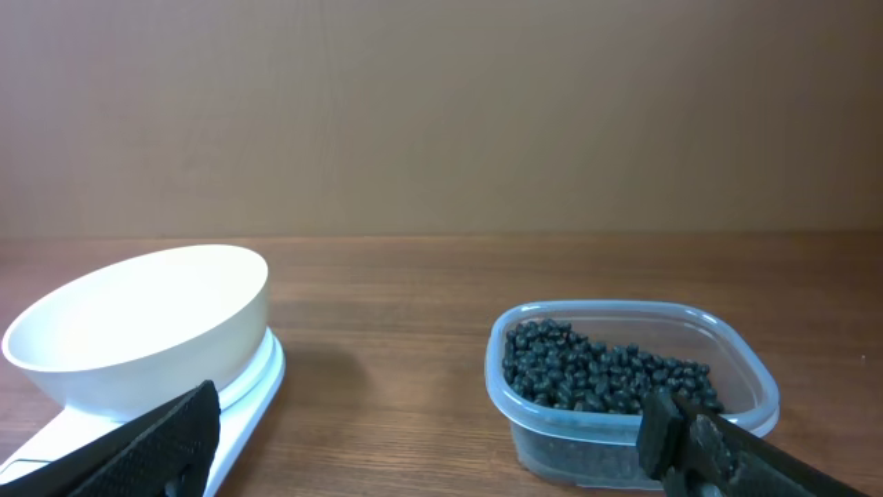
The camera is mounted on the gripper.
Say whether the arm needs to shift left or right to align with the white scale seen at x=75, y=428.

left

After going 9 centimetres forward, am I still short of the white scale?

Yes.

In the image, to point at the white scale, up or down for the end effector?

down

